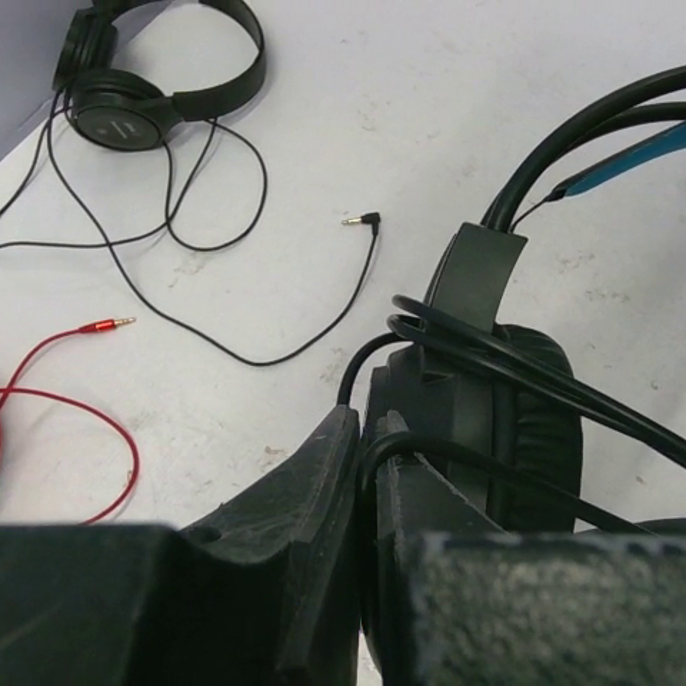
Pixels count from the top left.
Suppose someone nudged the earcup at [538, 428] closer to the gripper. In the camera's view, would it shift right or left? Left.
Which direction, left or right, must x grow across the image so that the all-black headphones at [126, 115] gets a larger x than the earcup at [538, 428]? Left.
